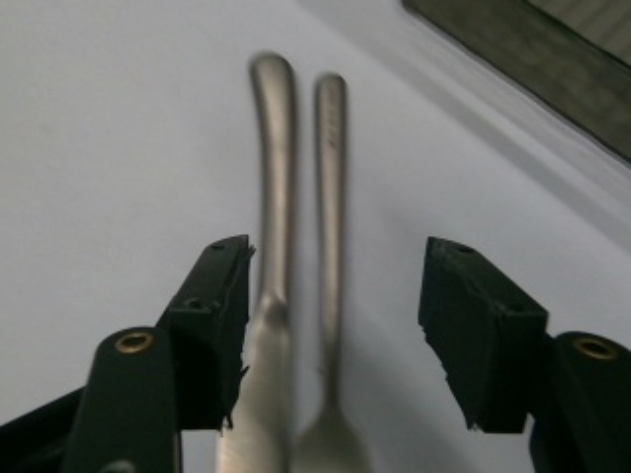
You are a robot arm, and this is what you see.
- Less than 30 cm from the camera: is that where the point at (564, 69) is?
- Yes.
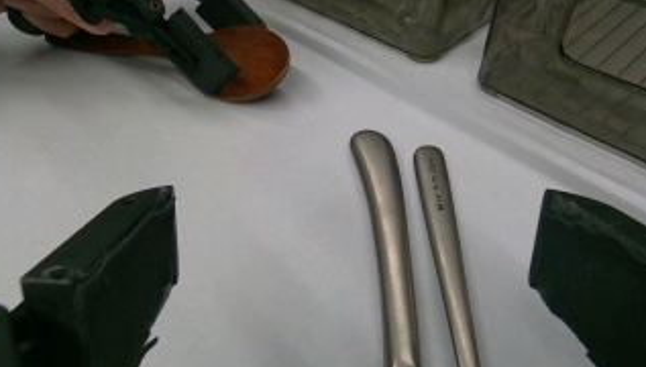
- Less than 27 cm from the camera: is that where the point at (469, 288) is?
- Yes.
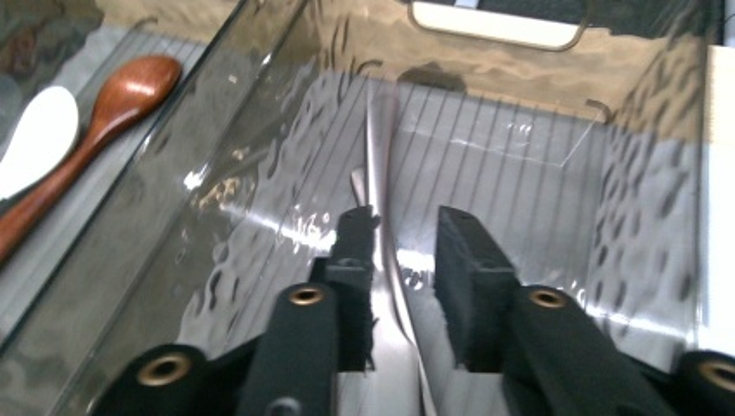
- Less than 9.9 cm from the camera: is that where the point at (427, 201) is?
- No.
